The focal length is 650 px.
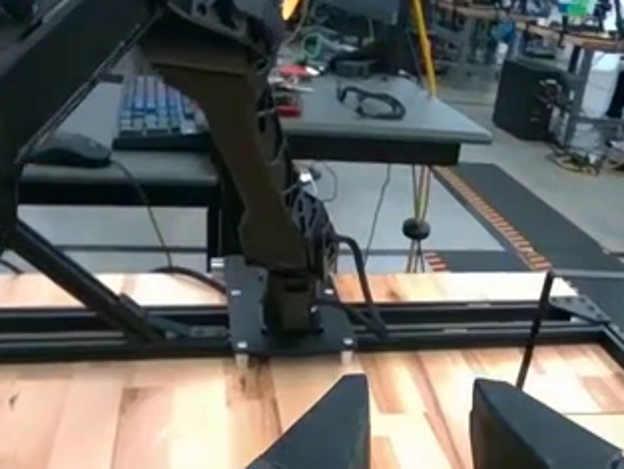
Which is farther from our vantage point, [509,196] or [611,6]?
[611,6]

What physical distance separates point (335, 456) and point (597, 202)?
13.668 feet

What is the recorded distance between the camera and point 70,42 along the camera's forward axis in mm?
263

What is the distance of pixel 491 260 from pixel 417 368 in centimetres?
241.3

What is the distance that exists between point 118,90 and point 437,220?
2274 mm

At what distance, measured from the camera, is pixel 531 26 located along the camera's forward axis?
186.25 inches

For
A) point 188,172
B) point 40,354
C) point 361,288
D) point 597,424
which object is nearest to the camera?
point 597,424

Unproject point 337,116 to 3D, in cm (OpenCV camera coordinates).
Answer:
(4.4, -18.3, 103.3)

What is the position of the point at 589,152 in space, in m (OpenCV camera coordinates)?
(2.032, -0.598, 4.603)

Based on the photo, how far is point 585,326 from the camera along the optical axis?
2.376ft

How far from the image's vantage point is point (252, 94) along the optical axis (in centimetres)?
42.8

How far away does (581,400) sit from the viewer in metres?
0.620

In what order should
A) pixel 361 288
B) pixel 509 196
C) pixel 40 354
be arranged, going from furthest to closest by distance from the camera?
pixel 509 196
pixel 361 288
pixel 40 354

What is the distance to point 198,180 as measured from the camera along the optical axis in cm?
96.0

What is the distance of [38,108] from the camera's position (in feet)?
0.817

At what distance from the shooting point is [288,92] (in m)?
1.081

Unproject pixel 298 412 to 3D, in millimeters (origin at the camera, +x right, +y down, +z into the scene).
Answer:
(-12, 162, 578)

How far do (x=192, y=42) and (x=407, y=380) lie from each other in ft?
1.279

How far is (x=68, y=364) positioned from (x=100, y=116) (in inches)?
25.27

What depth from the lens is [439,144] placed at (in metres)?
1.019

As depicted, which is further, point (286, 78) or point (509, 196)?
point (509, 196)

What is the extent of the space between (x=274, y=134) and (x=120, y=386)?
27.7 cm

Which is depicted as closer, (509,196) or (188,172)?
(188,172)
